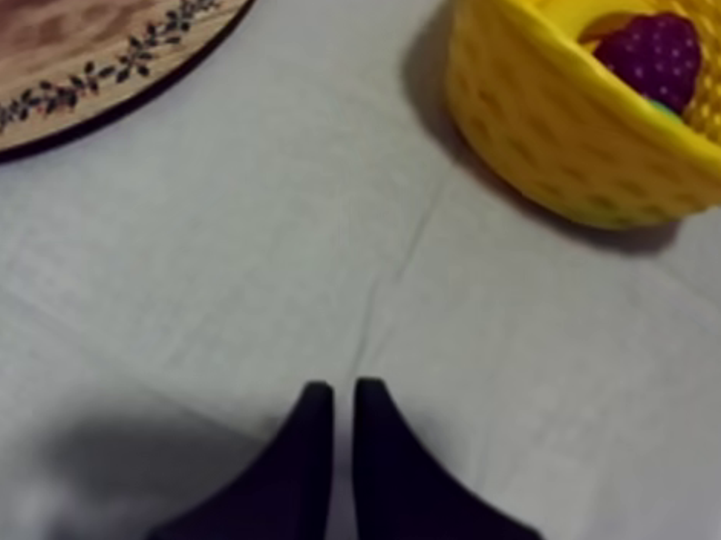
sensor-to-spot at x=528, y=427 distance ... 24.5 cm
the spot at x=283, y=136 distance from lens ... 26.5 cm
d(the spot at x=706, y=51, the spot at x=528, y=427) ... 26.0 cm
line length the spot at x=362, y=256 to the spot at x=626, y=522 ... 17.5 cm
Euclidean distance the spot at x=283, y=136 to the spot at x=616, y=71 ... 18.9 cm
the spot at x=616, y=71 camera depth ... 29.9 cm
depth margin the spot at x=706, y=51 over the spot at x=66, y=299 ... 9.1 cm
distance camera to the spot at x=362, y=256 ... 25.4 cm
